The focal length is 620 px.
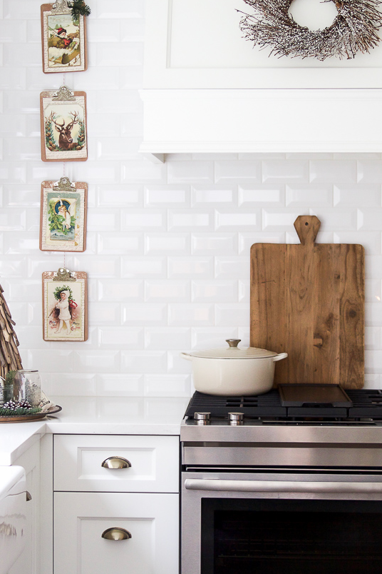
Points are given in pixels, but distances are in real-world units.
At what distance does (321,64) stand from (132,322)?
1077mm

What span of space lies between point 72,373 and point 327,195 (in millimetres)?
1114

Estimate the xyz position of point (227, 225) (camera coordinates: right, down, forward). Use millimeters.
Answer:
(132, -219, 2230)

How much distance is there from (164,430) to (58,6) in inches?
59.3

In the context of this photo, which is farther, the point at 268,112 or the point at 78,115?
the point at 78,115

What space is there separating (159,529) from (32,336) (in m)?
0.84

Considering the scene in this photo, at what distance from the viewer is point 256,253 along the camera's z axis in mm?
2211

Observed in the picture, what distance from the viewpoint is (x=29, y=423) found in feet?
6.14

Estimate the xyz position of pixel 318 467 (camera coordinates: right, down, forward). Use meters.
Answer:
(0.35, 0.49, 1.72)

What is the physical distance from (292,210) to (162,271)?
51cm

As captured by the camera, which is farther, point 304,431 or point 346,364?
point 346,364

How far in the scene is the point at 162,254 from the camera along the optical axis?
2247 millimetres

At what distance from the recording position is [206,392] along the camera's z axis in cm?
202

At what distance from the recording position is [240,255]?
2233mm

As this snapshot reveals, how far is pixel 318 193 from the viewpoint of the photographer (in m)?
2.21

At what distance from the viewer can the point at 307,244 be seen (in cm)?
220

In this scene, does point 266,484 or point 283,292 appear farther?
point 283,292

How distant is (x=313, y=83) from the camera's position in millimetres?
1828

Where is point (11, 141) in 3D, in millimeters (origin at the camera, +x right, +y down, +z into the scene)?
(-656, -529, 2255)

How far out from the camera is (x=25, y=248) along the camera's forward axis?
2.27 meters

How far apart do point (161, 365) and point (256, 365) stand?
1.41ft
